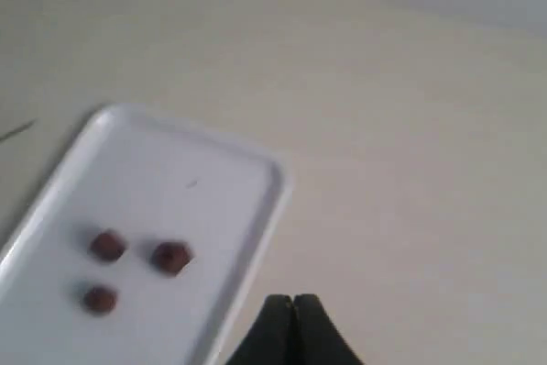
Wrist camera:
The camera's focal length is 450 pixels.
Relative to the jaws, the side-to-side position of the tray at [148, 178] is 12.2 cm left.
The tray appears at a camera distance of 40.1 cm.
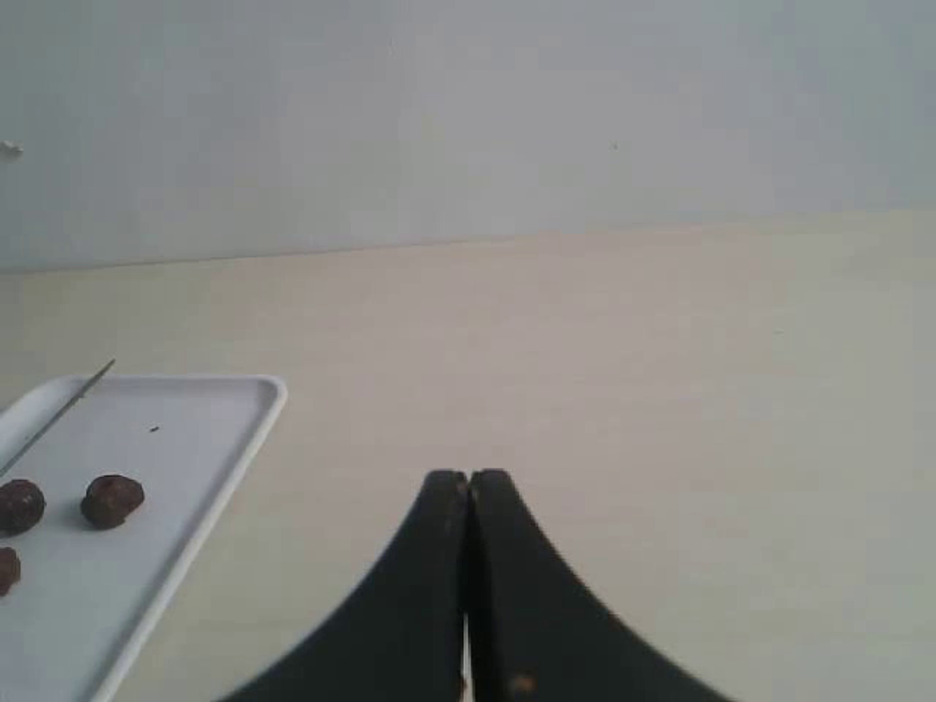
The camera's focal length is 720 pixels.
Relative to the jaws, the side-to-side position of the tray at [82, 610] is 18.2 cm left.
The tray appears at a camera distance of 35.1 cm.
